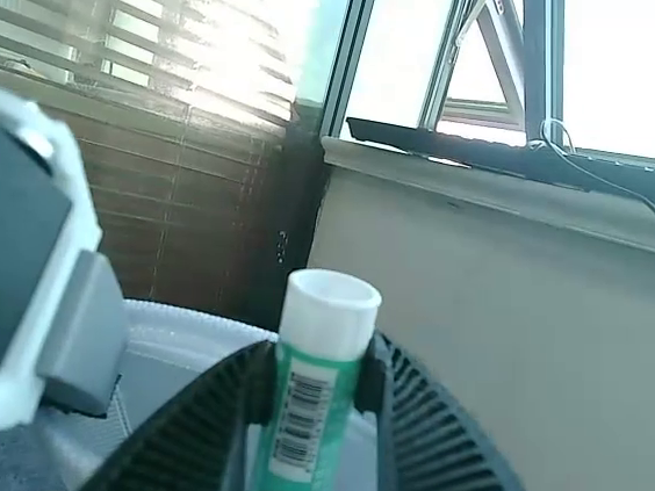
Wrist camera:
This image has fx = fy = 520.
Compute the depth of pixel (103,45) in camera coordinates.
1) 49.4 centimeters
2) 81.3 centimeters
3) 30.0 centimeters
1
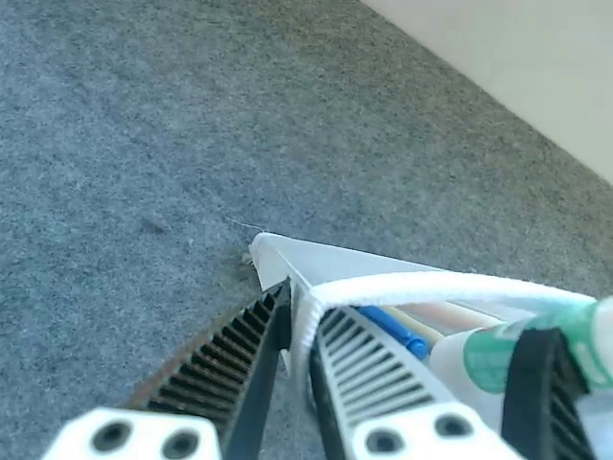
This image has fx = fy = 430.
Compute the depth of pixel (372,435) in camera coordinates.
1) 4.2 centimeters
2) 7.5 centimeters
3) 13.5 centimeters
2
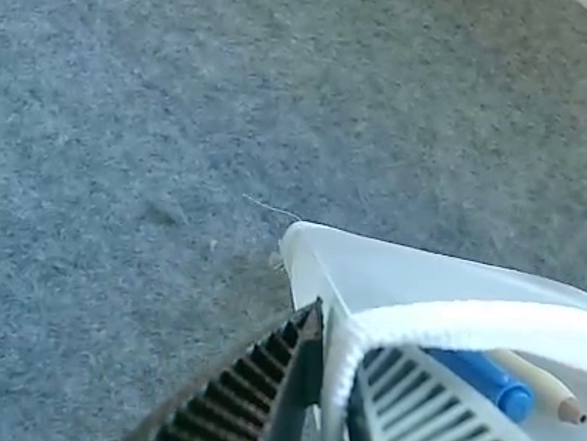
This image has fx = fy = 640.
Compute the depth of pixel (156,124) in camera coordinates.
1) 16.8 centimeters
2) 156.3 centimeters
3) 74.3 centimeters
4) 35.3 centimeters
4
